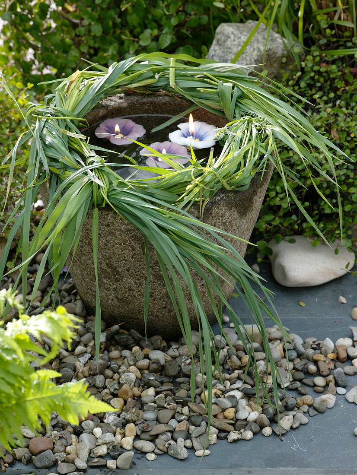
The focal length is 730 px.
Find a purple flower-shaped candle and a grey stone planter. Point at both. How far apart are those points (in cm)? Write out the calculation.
Purple flower-shaped candle: pixel (164, 151), depth: about 117.5 cm
Grey stone planter: pixel (131, 241), depth: about 112.3 cm
Gap across the image: about 15.3 cm
Depth gap = 117.5 - 112.3 = 5.2 cm
Distance = sqrt(gap across the image^2 + depth gap^2) = sqrt(15.3^2 + 5.2^2) = 16.2 cm
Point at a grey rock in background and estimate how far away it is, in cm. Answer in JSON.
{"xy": [252, 50], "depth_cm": 156.5}
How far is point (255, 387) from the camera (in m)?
1.217
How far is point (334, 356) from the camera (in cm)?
128.5
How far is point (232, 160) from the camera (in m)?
1.093
